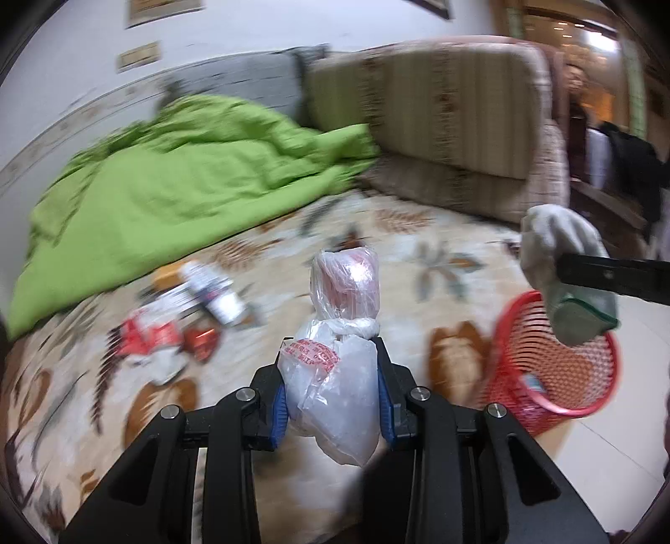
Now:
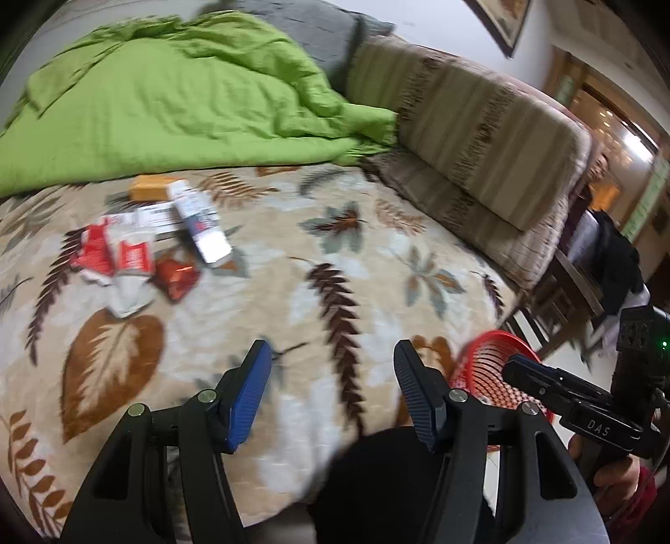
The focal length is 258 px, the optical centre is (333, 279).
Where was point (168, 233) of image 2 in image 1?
[191, 309]
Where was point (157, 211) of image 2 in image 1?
[176, 294]
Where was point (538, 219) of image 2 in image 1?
[532, 159]
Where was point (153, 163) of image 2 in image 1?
[166, 255]
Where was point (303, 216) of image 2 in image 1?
[308, 254]
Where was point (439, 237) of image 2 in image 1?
[449, 222]
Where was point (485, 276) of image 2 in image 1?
[504, 242]
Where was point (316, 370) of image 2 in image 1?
hidden
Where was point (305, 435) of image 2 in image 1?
hidden
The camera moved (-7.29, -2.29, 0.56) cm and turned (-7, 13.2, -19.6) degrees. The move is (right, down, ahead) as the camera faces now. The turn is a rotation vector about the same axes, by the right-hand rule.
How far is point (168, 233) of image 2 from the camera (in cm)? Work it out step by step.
Match in image 1: (191, 309)
Lens distortion: too large to triangulate
Depth: about 29.5 cm
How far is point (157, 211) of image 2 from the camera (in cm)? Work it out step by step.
Match in image 1: (176, 294)
Lens distortion: too large to triangulate
Depth: about 28.9 cm
